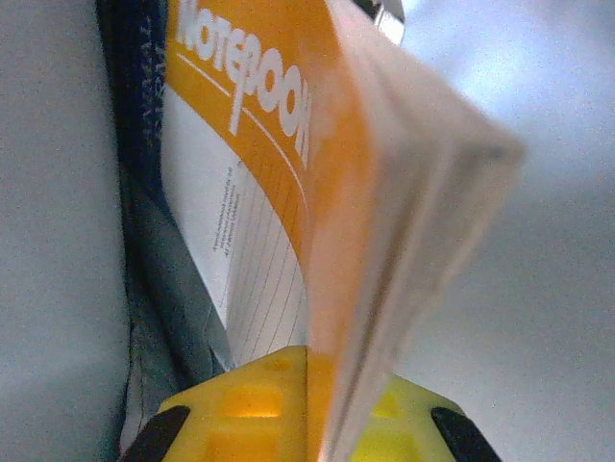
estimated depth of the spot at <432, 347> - 6.0 in.
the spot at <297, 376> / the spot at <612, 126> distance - 3.9 in.
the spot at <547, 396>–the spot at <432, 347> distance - 1.6 in.
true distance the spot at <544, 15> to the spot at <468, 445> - 4.3 in.
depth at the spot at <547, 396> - 4.8 in.
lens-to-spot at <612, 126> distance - 3.8 in.
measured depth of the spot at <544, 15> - 4.0 in.
